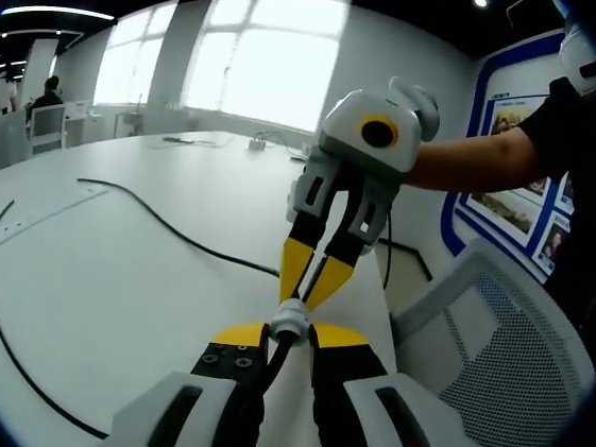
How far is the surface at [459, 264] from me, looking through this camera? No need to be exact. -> 23cm.
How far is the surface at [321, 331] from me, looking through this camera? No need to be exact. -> 10cm.
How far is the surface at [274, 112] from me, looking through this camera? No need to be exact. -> 221cm.
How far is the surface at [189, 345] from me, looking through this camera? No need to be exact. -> 17cm.
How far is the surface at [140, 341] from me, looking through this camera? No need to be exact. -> 15cm.
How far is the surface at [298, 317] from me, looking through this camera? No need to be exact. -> 12cm.
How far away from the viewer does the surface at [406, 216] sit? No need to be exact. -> 232cm.
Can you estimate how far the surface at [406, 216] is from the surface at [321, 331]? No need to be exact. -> 253cm.
